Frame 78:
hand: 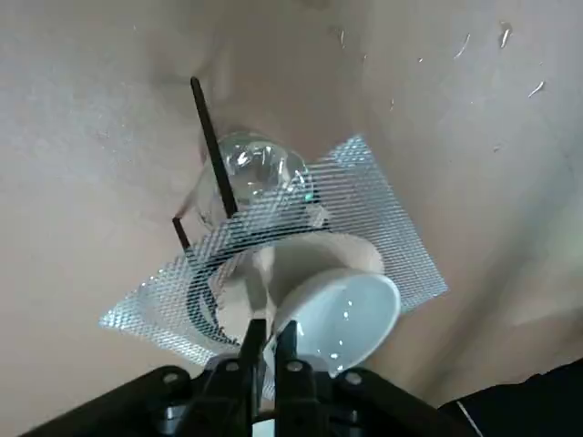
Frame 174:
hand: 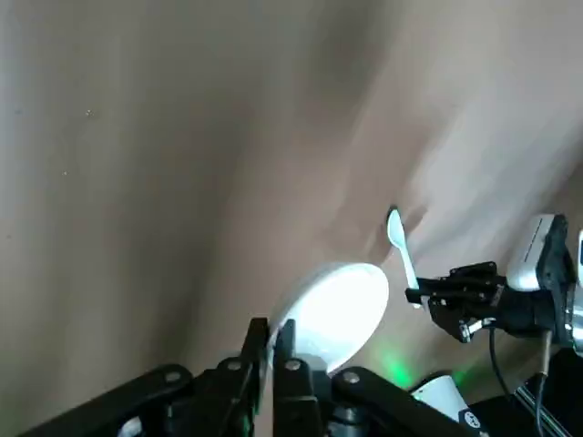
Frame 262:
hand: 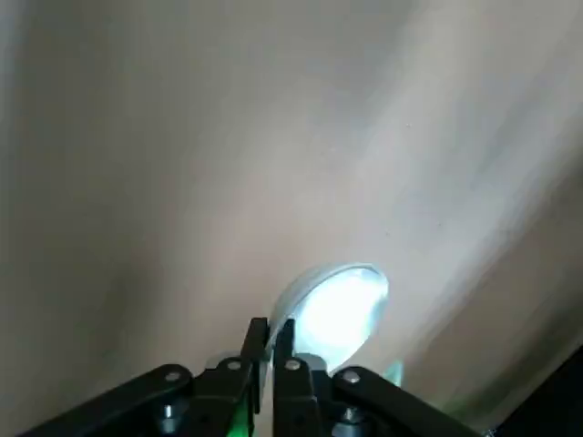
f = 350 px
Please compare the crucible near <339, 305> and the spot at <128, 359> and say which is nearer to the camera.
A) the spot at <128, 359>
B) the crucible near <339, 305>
B
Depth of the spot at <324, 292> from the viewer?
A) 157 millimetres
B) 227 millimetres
A
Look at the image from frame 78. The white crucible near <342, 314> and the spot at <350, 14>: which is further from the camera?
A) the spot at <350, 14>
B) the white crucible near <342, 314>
A
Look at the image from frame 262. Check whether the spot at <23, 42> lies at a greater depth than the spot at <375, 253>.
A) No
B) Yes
A
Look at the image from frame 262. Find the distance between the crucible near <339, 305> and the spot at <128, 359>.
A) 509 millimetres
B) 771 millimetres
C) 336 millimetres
C
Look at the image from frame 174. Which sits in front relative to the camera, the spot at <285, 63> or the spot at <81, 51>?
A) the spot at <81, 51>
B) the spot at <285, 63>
A
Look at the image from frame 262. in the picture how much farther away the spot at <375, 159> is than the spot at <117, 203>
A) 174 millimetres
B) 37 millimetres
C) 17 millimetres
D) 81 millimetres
D
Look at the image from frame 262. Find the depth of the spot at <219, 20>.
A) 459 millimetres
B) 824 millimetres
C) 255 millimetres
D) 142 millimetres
C
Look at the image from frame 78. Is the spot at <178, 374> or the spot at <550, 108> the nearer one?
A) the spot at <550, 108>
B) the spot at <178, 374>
B
